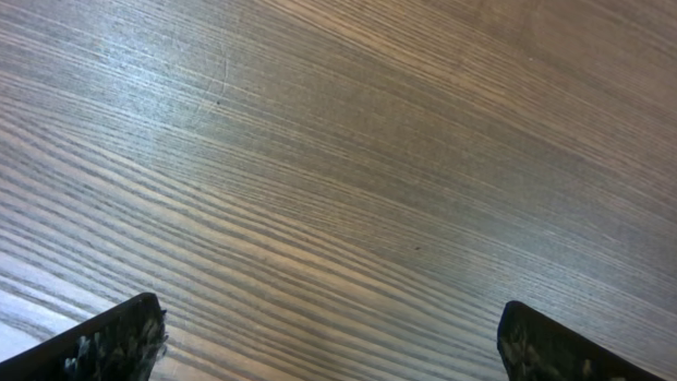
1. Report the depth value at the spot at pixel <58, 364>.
Around 0.060 meters
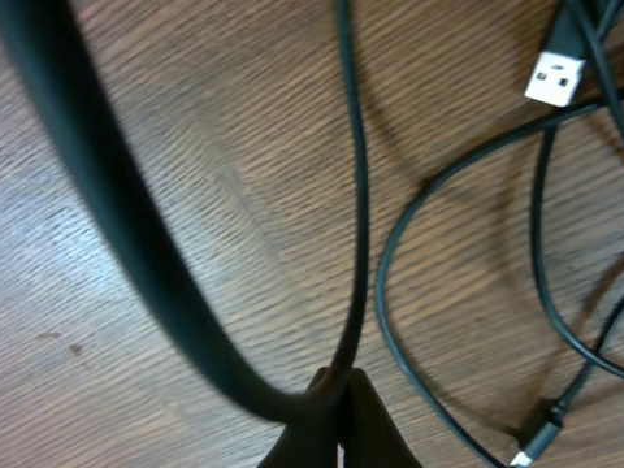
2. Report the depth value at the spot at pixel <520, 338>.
Around 0.142 meters
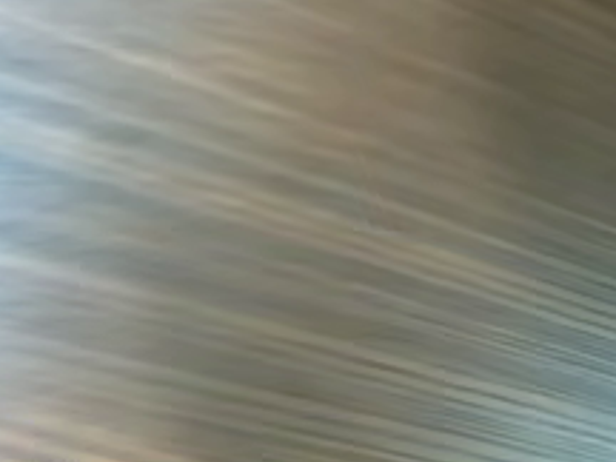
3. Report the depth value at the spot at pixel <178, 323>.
Around 0.154 meters
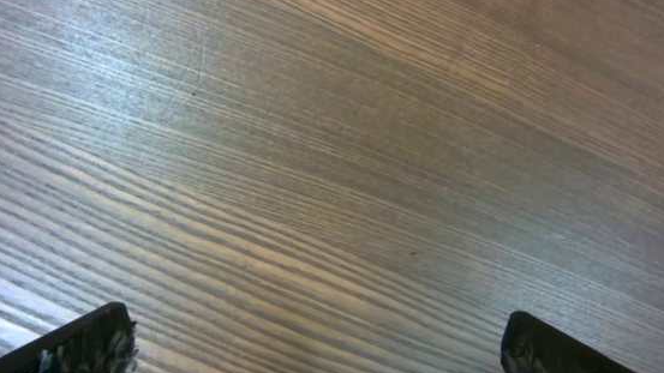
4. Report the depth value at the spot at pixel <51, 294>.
Around 0.203 meters
